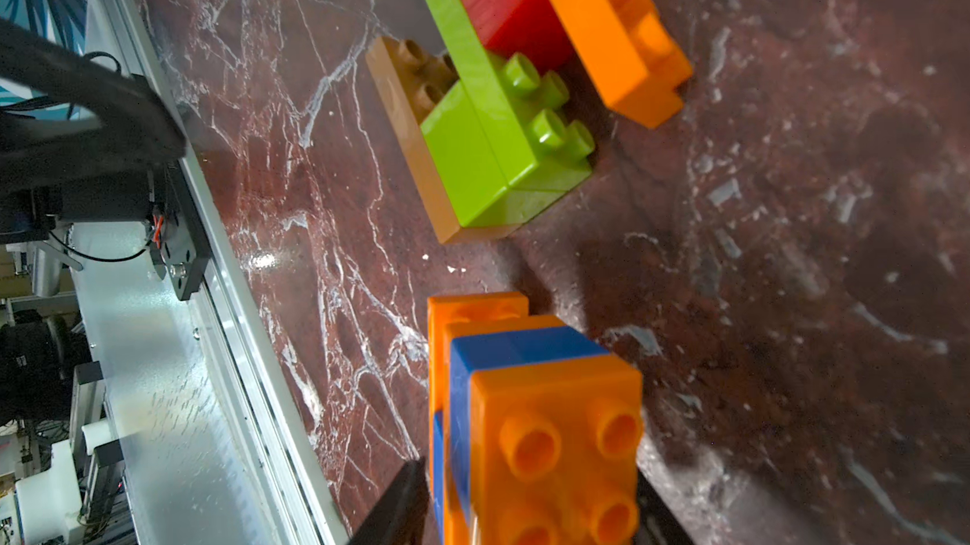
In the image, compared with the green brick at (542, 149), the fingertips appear lower.
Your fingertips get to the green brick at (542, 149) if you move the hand 6 mm right, 67 mm up and 33 mm forward.
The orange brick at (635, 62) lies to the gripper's right.
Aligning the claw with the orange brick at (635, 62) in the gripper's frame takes 23 mm right and 86 mm up.
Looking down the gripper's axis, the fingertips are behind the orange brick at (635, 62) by 22 mm.
